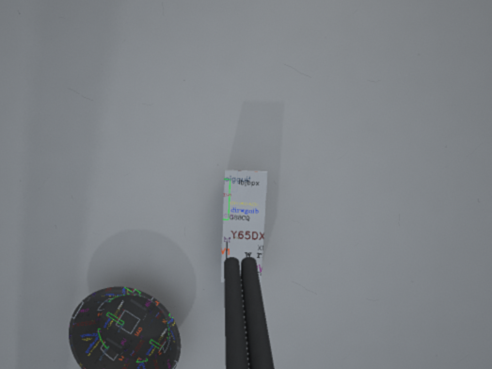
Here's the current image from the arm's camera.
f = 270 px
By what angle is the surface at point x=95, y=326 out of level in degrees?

Approximately 52°.

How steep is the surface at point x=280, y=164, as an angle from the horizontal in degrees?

Approximately 0°.

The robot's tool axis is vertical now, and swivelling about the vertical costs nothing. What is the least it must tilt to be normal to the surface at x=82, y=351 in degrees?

Approximately 57°.

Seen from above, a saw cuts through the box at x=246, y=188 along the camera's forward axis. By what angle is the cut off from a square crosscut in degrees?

Approximately 87°.

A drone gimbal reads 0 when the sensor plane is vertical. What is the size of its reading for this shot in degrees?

Approximately 87°.

